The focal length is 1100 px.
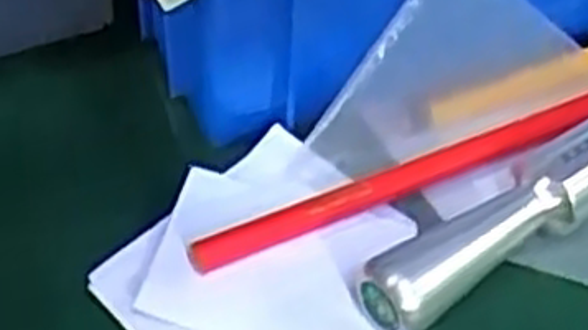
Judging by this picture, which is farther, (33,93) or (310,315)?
(33,93)

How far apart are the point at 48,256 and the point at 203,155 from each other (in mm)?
55

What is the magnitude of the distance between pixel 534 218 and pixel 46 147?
149 millimetres

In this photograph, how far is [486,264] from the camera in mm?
299

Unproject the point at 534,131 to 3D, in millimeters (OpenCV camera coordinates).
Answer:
(71, -10, 331)

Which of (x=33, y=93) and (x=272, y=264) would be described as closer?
(x=272, y=264)

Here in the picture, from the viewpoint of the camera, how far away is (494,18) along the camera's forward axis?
329 millimetres

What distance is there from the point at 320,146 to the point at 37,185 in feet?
0.29

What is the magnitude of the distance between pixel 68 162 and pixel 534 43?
0.485ft

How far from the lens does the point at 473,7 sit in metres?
0.32

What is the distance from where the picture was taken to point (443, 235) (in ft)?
0.97

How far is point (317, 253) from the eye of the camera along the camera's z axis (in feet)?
1.00

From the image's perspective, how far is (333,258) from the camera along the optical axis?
30.4 cm

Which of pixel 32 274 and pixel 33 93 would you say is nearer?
pixel 32 274

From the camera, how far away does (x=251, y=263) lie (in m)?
0.30

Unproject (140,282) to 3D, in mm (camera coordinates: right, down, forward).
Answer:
(-42, 32, 297)

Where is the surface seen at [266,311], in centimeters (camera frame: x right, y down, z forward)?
(-0.8, 3.9, 29.3)

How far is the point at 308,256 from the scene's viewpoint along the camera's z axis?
0.30 meters

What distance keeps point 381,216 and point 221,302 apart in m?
0.05

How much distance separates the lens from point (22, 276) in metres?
0.31

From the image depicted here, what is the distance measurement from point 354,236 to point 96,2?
0.12m
